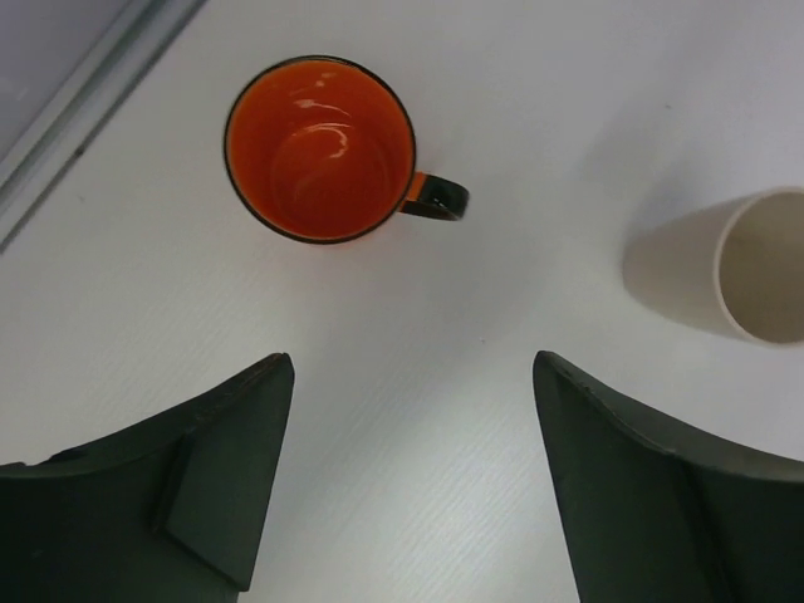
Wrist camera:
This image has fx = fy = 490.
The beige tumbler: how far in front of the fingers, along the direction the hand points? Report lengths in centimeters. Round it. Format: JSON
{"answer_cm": 13}
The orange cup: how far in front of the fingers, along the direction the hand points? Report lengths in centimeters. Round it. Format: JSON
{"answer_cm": 19}
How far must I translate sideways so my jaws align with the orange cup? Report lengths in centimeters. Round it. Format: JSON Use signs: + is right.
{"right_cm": -6}
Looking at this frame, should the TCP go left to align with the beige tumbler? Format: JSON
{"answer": false}
